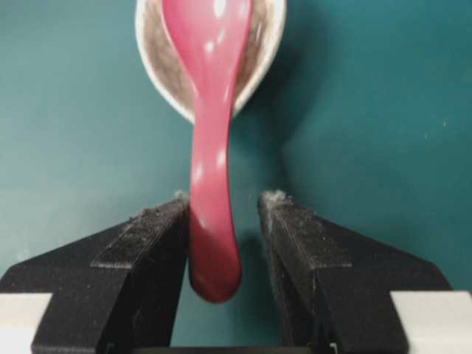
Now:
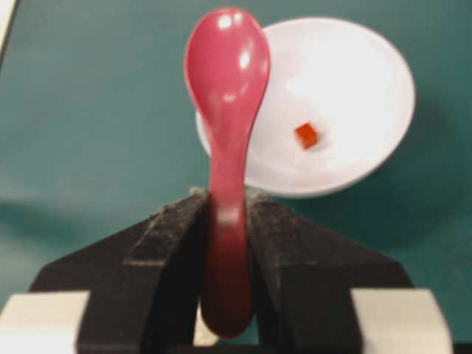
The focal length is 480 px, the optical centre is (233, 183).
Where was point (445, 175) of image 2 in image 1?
out of view
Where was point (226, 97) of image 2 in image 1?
moved
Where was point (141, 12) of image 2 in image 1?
out of view
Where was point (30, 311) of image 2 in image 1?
on the gripper
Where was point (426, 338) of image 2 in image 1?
on the gripper
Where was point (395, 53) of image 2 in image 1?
out of view
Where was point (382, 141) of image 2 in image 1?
out of view
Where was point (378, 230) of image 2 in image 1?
out of view
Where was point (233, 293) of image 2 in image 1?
moved
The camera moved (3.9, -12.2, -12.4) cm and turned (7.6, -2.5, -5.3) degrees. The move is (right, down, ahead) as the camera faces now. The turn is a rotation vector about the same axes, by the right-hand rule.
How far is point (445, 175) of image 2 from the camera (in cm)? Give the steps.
In image 1: out of view, so can't triangulate
Depth by eye ≈ 36.2 cm
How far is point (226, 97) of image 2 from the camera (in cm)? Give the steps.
In image 1: it moved, so can't triangulate
Depth by eye ≈ 17.2 cm
